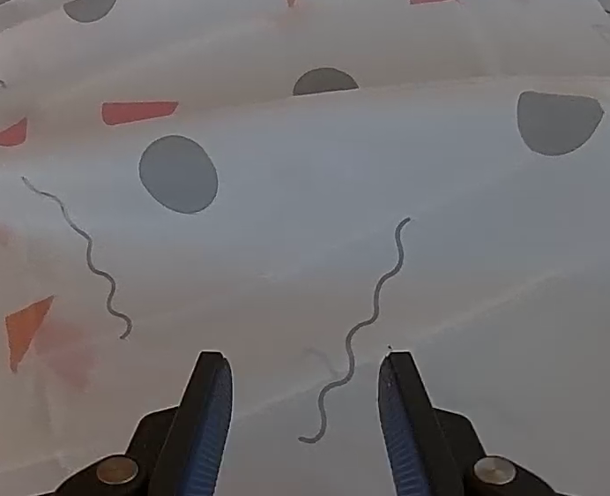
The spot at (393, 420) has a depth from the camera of 0.10m.
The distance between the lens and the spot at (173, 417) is 0.10m.
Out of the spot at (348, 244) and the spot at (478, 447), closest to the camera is the spot at (478, 447).
